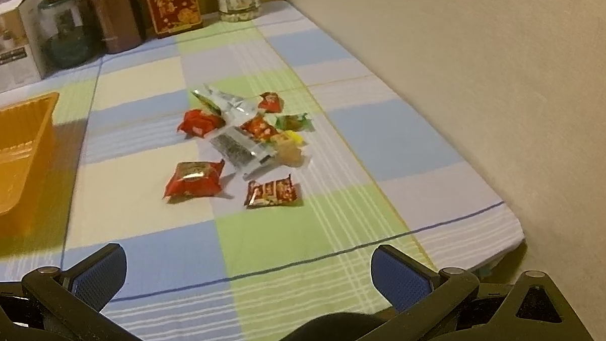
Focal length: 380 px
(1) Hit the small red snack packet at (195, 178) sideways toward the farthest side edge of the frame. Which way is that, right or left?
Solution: right
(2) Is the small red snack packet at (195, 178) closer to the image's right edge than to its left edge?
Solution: no
